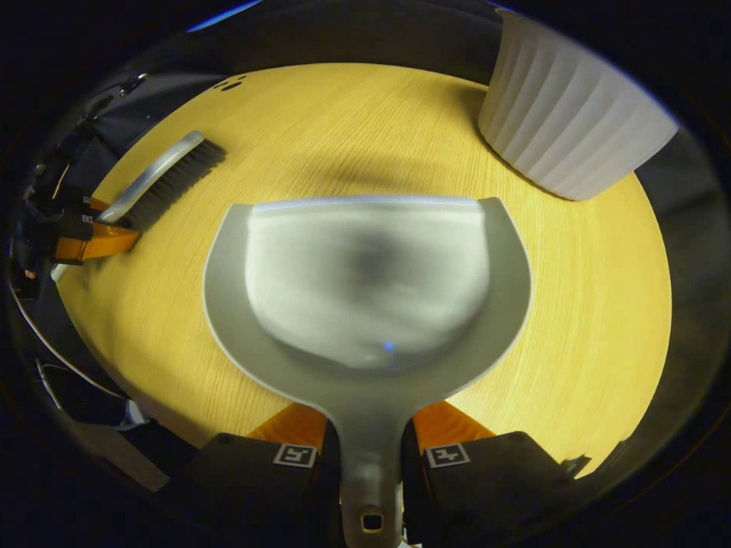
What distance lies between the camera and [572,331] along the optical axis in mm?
168

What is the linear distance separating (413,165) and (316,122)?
14.8cm

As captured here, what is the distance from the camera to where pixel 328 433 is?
0.277ft

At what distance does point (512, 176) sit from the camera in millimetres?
225

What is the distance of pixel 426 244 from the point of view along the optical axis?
170mm

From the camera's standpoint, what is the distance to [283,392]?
0.348ft

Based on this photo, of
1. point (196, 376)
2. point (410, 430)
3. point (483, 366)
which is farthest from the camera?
point (196, 376)

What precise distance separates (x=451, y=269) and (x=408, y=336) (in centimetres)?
6.0

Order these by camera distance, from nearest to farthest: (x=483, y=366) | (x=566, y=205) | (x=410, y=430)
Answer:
1. (x=410, y=430)
2. (x=483, y=366)
3. (x=566, y=205)

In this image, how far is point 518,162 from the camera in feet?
0.702

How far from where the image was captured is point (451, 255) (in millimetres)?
167

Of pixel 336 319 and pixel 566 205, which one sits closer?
pixel 336 319

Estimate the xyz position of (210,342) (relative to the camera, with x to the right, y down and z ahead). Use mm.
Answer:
(-132, 64, 168)

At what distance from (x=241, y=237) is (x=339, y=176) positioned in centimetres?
11.5

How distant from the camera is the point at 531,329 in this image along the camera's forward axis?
171mm

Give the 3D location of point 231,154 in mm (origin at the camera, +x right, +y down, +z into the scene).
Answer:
(-169, -171, 237)

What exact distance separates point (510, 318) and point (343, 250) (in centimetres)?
12.3

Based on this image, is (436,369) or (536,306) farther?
(536,306)

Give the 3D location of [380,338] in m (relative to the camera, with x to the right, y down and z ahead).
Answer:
(0.010, 0.048, 0.156)

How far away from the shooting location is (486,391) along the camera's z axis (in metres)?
0.156

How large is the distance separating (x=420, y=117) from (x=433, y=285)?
0.265 m

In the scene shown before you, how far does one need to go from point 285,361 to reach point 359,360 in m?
0.048

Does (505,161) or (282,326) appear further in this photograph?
(505,161)
